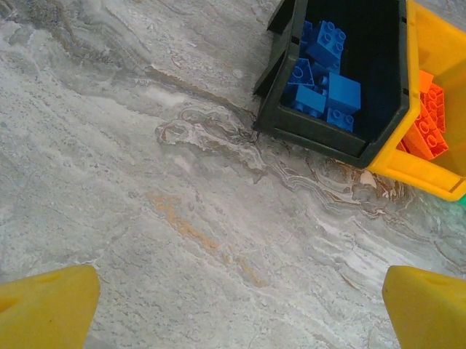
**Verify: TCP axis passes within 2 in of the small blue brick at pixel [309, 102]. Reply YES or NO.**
NO

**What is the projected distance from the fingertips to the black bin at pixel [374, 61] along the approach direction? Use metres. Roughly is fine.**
0.25 m

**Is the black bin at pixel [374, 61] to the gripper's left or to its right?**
right

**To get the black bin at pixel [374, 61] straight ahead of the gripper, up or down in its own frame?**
up

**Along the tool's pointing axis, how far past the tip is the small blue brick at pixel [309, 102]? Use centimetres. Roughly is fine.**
20 cm

